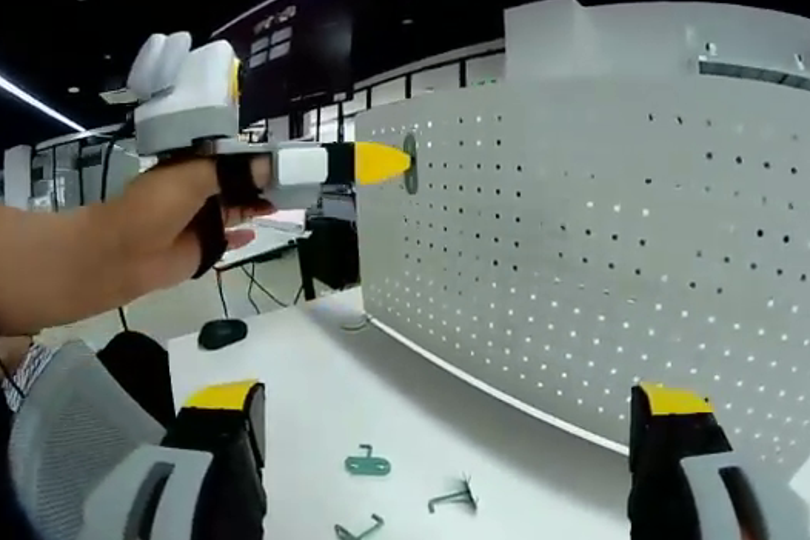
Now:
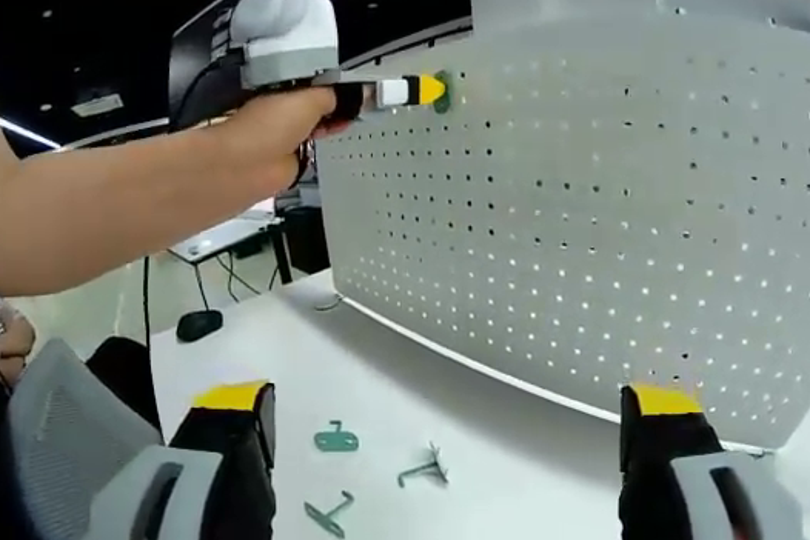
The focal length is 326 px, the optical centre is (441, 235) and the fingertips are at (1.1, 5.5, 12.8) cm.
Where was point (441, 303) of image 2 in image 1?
[461, 329]
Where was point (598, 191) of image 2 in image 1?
[615, 238]
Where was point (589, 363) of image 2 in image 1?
[595, 394]
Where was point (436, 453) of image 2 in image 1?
[467, 481]
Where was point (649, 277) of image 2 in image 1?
[657, 321]
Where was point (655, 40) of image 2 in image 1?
[668, 103]
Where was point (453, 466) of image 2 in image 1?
[482, 495]
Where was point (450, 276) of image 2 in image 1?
[472, 305]
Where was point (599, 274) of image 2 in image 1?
[611, 315]
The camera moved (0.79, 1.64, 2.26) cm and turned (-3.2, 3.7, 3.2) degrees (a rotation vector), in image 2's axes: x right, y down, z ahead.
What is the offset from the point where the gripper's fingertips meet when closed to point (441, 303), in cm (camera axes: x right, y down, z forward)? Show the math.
Same point in image 1: (461, 329)
Lens distortion: small
Without the rotation = (461, 329) rotated by (3.2, -3.7, -3.2) degrees = (444, 309)
Shift in y = 309 - 303 = 6 px, too small to triangulate
Depth by eye ≈ 39.3 cm
Right of the camera ≈ -0.1 cm
Down from the camera ≈ 8.4 cm
Offset = (right, down, depth) - fingertips = (-0.1, 8.4, 39.3) - (1.1, 5.5, 12.8) = (-1.2, 2.9, 26.5) cm
Would the fingertips close on that exact spot? no
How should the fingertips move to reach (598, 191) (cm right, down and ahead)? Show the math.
Same point in image 1: (615, 238)
Lens distortion: too large to triangulate
Depth by eye ≈ 23.5 cm
Right of the camera ≈ 12.3 cm
Down from the camera ≈ -3.5 cm
Offset = (right, down, depth) - fingertips = (12.3, -3.5, 23.5) - (1.1, 5.5, 12.8) = (11.2, -9.0, 10.7) cm
Would the fingertips close on that exact spot? no
